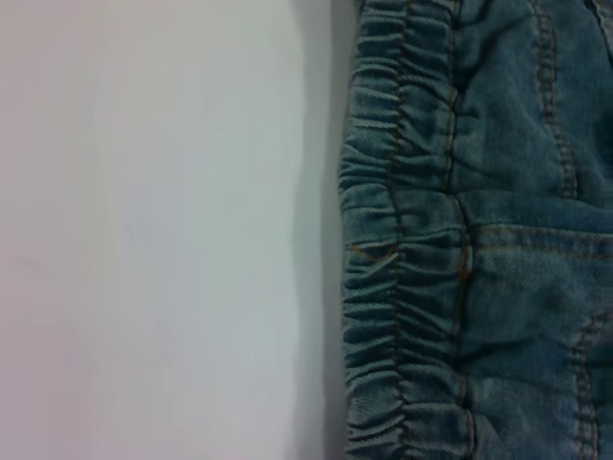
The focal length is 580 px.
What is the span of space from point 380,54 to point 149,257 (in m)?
0.11

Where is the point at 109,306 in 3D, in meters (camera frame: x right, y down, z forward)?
(-0.058, 0.023, 0.179)

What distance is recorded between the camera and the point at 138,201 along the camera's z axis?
18.9 centimetres

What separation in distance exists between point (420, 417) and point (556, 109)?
143mm

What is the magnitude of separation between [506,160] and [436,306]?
0.221 feet

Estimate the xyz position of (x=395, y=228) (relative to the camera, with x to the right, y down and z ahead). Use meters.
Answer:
(0.034, -0.001, 0.209)

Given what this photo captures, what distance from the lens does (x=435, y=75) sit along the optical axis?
224mm

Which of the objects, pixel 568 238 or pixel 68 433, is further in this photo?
pixel 568 238

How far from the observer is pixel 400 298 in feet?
0.67

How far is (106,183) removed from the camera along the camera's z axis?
0.19 metres

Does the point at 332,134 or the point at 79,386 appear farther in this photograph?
the point at 332,134

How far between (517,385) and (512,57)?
131 mm

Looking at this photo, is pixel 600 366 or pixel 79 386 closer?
pixel 79 386

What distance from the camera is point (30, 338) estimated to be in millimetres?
170

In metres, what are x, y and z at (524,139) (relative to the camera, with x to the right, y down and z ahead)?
(0.090, -0.037, 0.236)

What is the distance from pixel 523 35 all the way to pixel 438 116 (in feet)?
0.20

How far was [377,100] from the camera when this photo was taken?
21.7cm

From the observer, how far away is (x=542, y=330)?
216mm

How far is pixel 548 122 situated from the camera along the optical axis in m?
0.25

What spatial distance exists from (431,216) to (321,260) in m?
0.04

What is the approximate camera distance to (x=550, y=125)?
9.67 inches
